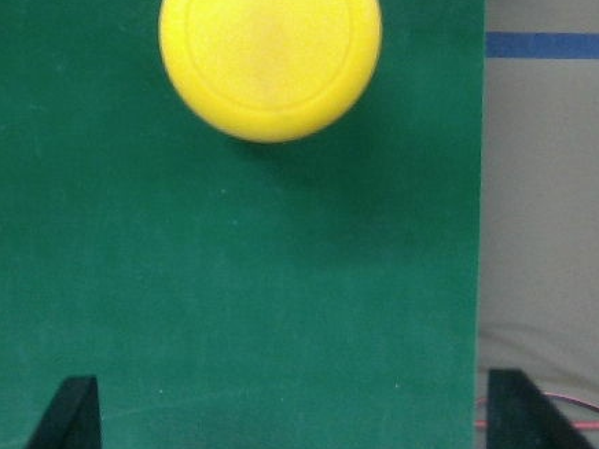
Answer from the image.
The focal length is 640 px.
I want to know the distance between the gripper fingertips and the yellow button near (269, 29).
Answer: 3.5 in
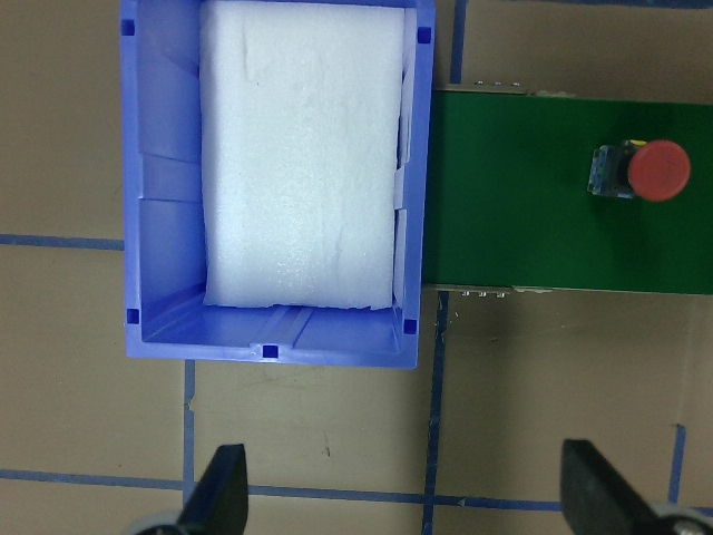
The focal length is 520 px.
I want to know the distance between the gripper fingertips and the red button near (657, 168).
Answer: 10.3 in
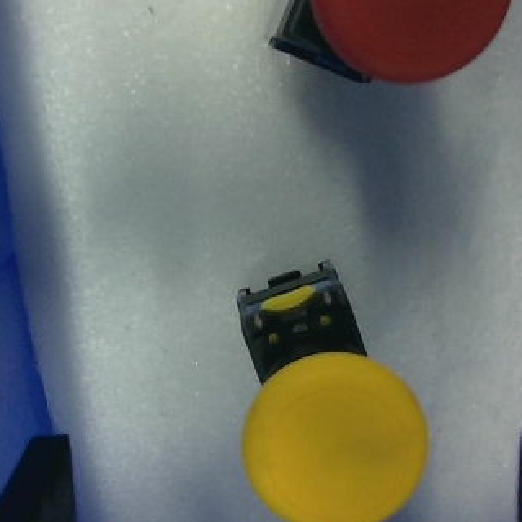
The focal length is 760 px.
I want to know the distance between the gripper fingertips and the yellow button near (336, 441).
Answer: 0.5 in
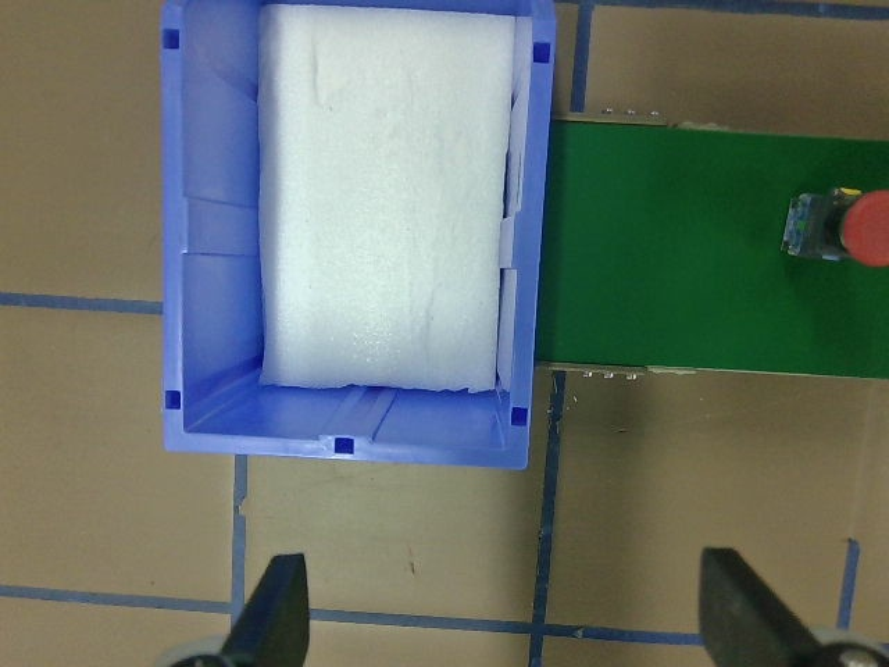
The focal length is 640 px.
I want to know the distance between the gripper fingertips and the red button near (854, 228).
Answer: 10.8 in
